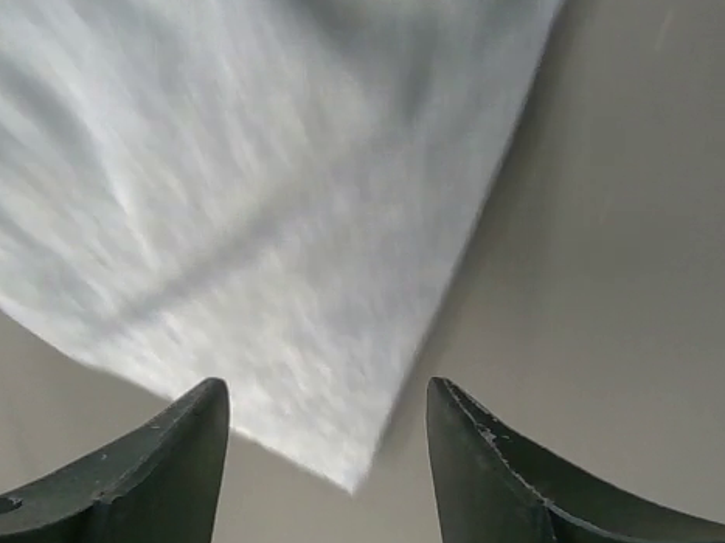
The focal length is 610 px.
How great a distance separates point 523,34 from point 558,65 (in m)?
0.013

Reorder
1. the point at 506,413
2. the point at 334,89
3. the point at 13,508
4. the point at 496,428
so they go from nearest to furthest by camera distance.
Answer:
the point at 13,508 → the point at 496,428 → the point at 334,89 → the point at 506,413

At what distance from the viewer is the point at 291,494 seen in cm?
24.0

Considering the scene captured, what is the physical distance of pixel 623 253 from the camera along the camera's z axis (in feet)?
0.547

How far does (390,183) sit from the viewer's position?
0.562 ft

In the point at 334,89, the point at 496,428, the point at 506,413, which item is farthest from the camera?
the point at 506,413

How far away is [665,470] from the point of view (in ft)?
0.598

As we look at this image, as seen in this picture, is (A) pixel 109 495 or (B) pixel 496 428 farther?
(B) pixel 496 428

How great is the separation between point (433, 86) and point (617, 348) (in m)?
0.090

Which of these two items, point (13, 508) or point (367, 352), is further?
point (367, 352)

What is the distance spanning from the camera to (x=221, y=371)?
0.695 feet

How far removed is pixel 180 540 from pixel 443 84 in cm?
12.2

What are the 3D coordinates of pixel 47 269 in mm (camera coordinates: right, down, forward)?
(-116, -1, 220)

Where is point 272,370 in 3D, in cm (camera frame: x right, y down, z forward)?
(-3.0, 3.3, 20.3)

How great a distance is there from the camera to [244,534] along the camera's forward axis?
26.0 centimetres

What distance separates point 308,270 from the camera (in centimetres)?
18.7

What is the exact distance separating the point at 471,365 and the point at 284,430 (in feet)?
0.234

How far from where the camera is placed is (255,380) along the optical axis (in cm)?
20.8

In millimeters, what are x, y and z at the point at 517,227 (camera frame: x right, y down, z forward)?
(44, -12, 174)

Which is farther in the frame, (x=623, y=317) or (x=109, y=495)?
(x=623, y=317)

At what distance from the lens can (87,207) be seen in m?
0.206

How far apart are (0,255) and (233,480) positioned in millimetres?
127

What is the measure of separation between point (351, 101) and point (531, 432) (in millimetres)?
116
